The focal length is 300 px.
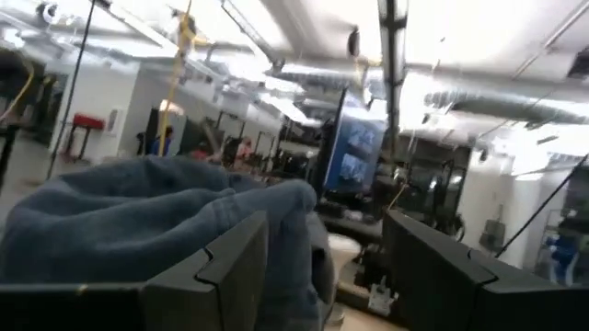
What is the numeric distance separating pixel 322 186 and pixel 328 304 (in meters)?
1.024

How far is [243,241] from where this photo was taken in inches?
3.08

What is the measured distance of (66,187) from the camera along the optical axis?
0.168 m

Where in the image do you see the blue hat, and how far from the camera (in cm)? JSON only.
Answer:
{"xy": [138, 221], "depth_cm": 14.1}

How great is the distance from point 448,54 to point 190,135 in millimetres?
4057

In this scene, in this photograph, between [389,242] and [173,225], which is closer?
[389,242]

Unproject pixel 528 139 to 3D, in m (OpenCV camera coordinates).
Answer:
(3.777, -0.478, 4.807)

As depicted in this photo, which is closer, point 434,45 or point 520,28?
point 520,28

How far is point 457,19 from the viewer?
329.4 cm

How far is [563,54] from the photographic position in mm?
3426

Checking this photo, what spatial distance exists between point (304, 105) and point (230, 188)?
5532 mm

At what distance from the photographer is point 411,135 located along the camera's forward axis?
5273 mm

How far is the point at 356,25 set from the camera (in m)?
3.918

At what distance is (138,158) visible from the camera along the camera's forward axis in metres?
0.234

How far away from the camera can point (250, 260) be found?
8.0cm

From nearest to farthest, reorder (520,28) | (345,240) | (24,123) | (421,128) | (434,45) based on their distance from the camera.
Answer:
1. (345,240)
2. (24,123)
3. (520,28)
4. (434,45)
5. (421,128)

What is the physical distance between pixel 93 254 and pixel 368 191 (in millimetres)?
1866

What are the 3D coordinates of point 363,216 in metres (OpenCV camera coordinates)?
(0.338, 0.245, 1.525)
